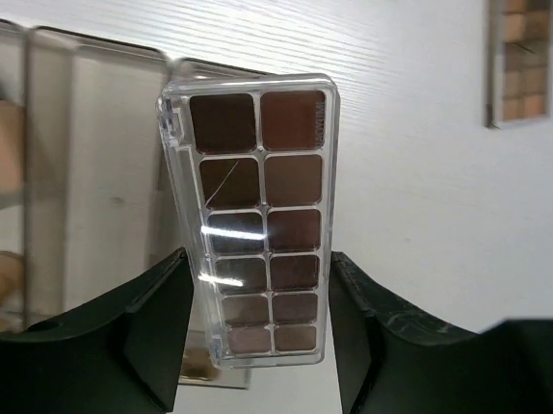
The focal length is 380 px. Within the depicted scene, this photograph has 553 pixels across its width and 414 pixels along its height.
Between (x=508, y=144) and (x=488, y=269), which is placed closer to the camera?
(x=508, y=144)

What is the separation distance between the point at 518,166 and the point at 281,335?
0.286m

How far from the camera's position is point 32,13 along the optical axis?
0.844ft

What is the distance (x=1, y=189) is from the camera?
254 millimetres

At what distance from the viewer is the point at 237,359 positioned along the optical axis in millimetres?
166

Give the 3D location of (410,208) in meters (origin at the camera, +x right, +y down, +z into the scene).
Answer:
(0.117, 0.001, 0.329)

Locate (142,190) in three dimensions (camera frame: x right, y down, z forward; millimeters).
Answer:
(-106, -13, 297)

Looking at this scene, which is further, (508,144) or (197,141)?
(508,144)

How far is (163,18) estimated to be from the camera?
0.268m

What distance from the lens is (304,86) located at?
4.18 inches

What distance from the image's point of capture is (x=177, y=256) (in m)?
0.133

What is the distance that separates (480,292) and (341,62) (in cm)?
25.2

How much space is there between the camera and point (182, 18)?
0.883 feet

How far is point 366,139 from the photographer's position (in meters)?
0.308

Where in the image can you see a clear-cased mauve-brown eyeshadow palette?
(255,222)

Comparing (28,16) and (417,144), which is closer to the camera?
(28,16)

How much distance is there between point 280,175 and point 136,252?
8.93 inches

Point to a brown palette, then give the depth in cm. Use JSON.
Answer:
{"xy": [520, 53], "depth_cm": 29.8}

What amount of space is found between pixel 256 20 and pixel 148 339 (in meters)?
0.248

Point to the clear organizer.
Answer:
(91, 154)
